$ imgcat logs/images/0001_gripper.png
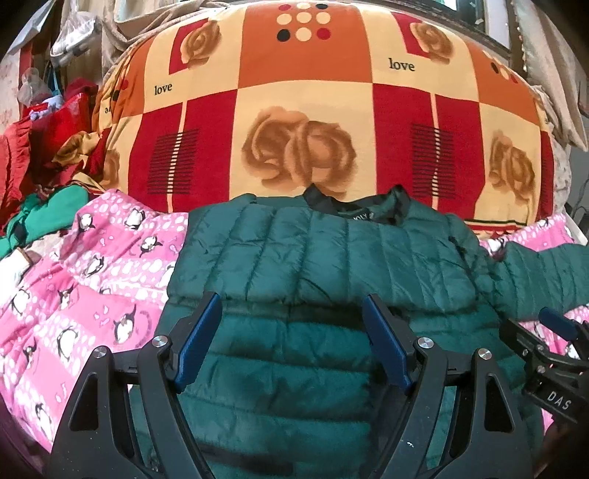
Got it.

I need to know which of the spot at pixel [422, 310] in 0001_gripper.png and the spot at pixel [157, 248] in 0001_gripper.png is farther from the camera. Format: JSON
{"estimate": "spot at pixel [157, 248] in 0001_gripper.png"}
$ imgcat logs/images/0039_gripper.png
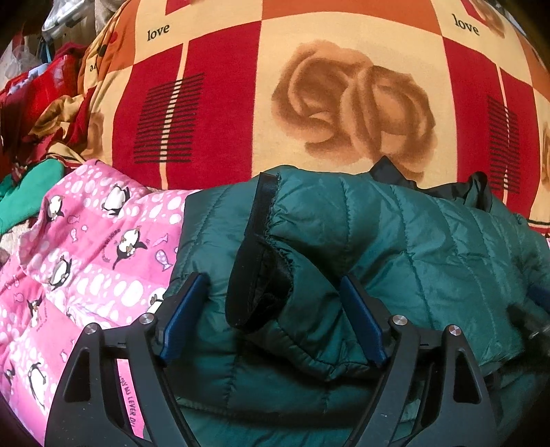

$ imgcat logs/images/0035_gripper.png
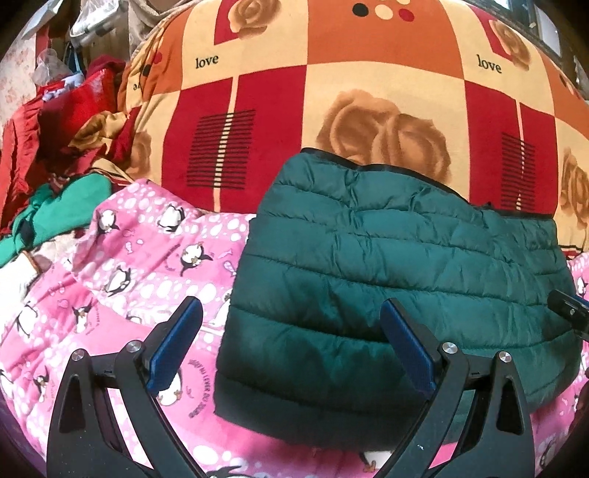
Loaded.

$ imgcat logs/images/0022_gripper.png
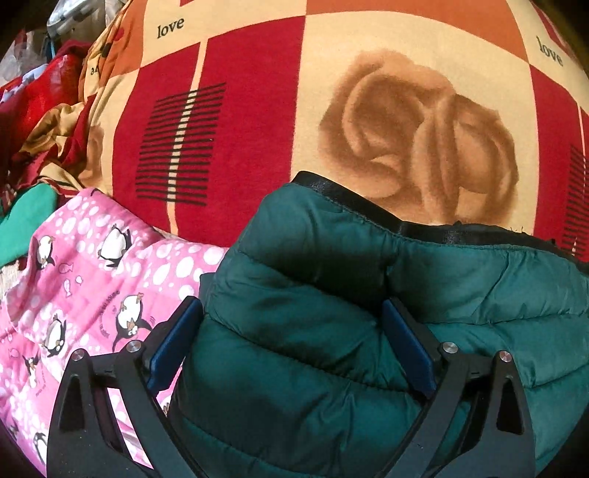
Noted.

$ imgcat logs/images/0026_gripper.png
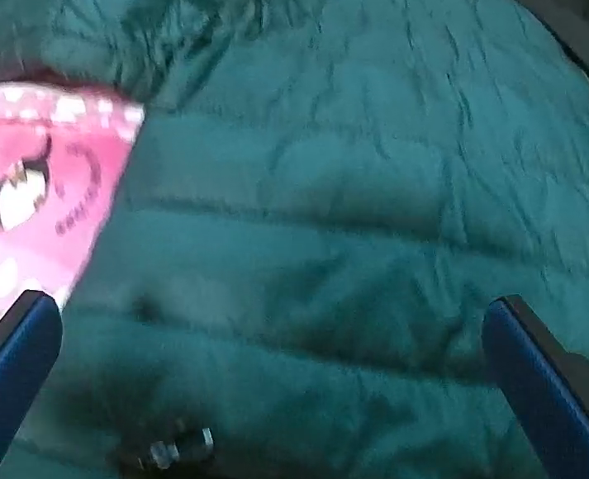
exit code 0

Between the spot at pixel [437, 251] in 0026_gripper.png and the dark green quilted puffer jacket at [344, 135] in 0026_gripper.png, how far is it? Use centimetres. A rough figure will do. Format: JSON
{"estimate_cm": 6}
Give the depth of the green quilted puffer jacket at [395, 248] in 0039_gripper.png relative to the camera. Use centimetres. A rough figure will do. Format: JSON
{"estimate_cm": 12}
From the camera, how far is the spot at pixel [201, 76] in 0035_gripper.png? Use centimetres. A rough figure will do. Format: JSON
{"estimate_cm": 33}
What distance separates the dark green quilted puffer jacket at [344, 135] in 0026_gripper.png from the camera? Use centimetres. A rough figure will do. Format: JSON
{"estimate_cm": 20}
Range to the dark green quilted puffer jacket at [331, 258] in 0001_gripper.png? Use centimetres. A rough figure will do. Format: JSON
{"estimate_cm": 25}
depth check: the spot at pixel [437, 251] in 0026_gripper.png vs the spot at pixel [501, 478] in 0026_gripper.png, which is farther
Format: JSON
{"estimate": "spot at pixel [437, 251] in 0026_gripper.png"}
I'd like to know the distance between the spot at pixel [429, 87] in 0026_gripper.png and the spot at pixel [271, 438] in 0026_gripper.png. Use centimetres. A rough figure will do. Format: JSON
{"estimate_cm": 16}
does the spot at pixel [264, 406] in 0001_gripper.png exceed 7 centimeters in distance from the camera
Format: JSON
{"estimate": true}
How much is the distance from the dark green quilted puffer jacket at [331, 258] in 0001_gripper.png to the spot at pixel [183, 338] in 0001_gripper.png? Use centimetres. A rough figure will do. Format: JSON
{"estimate_cm": 19}
